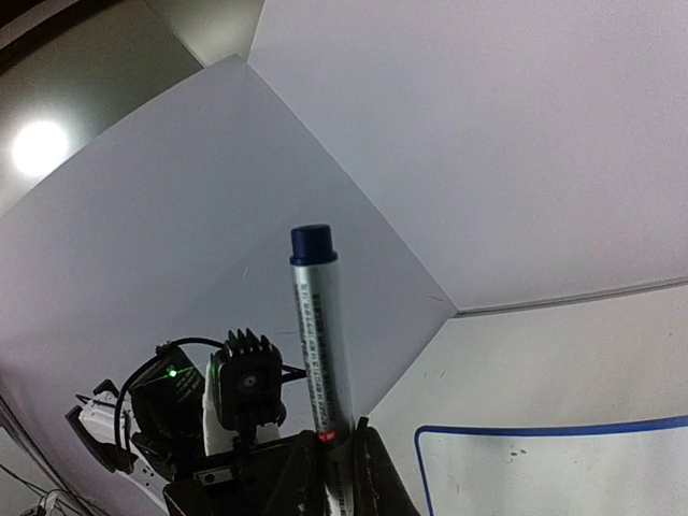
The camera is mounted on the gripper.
Question: Please determine whether the point at (95, 42) is closer to the camera than the point at (560, 66).
Answer: No.

Question: Compare the point at (96, 108) with the point at (87, 299): which one is closer to the camera?
Answer: Looks like the point at (87, 299).

Question: Quick one: depth of the point at (585, 145)?
Answer: It's about 44.9 cm away.

Question: What is the distance between the camera and the point at (352, 132)?
Answer: 85.4 cm from the camera.

Question: the depth at the point at (216, 196)?
Answer: 84.9 cm from the camera.

